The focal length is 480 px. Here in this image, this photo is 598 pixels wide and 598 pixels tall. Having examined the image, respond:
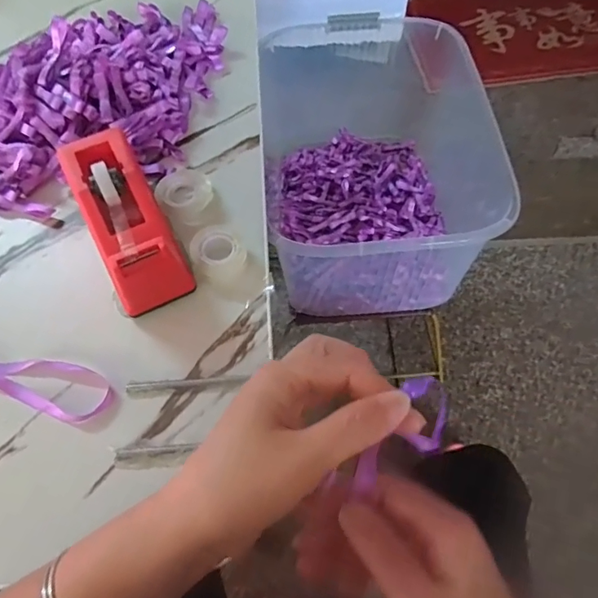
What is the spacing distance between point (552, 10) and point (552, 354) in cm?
156.9

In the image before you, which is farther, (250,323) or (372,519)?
(250,323)

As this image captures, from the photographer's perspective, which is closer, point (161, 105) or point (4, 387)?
point (4, 387)

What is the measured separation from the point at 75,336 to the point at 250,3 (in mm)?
498

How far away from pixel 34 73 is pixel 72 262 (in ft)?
0.677

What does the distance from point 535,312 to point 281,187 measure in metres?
0.748

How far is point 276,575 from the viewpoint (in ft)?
3.062

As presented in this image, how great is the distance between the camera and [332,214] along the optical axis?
2.897ft

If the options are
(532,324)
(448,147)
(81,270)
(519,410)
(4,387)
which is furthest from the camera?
(532,324)

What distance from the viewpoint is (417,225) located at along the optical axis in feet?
2.865

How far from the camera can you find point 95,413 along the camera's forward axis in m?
0.362

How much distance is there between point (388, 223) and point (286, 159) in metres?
0.279

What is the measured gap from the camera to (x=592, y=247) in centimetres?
135.2

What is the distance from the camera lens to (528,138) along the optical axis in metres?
1.566

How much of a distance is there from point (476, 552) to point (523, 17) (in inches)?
89.14

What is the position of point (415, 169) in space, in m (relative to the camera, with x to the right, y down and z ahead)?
(0.232, -0.258, 0.958)

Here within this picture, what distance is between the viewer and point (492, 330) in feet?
3.952

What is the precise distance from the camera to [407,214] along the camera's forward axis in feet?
2.895

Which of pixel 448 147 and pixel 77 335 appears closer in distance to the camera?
pixel 77 335

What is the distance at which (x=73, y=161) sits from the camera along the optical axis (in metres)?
0.403

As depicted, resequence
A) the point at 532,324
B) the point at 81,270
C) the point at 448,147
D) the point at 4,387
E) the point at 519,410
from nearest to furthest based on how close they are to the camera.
1. the point at 4,387
2. the point at 81,270
3. the point at 448,147
4. the point at 519,410
5. the point at 532,324

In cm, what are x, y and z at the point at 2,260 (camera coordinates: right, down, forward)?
(-27.0, -3.5, 43.8)

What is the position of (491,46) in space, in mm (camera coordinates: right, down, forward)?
(727, -952, 1821)
